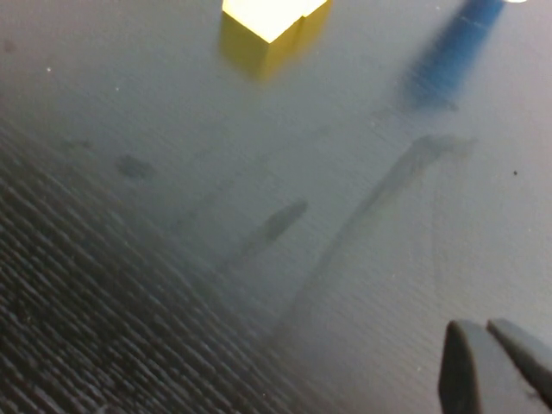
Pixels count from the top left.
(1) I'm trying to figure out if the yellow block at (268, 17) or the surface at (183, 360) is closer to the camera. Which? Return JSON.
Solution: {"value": "surface at (183, 360)"}
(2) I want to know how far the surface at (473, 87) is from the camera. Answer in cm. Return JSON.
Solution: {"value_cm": 34.2}
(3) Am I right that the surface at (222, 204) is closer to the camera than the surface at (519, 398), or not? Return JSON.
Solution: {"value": false}
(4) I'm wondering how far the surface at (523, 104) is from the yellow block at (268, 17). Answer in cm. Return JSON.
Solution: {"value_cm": 17.8}
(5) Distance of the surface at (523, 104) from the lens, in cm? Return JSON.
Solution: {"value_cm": 34.6}
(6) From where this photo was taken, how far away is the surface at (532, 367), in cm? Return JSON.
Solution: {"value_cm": 9.2}
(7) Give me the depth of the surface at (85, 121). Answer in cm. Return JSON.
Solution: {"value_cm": 26.1}
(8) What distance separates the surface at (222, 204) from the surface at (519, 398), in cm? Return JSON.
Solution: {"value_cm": 18.9}
